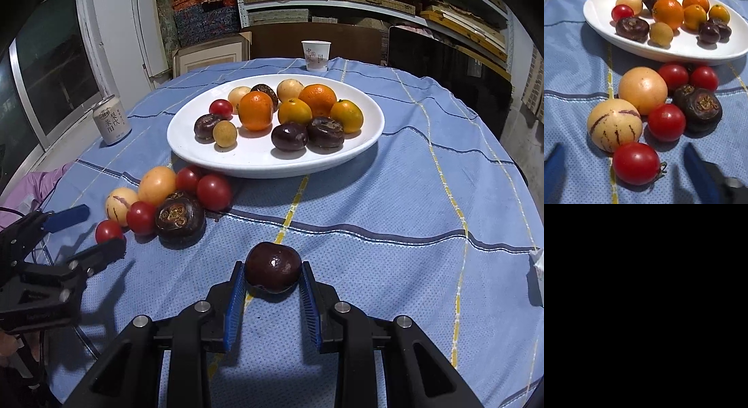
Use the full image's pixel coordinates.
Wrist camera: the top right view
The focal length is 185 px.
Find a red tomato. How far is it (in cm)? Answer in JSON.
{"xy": [636, 167], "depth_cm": 10.9}
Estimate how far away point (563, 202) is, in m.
0.11
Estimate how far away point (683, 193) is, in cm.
11.5
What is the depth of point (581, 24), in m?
0.27
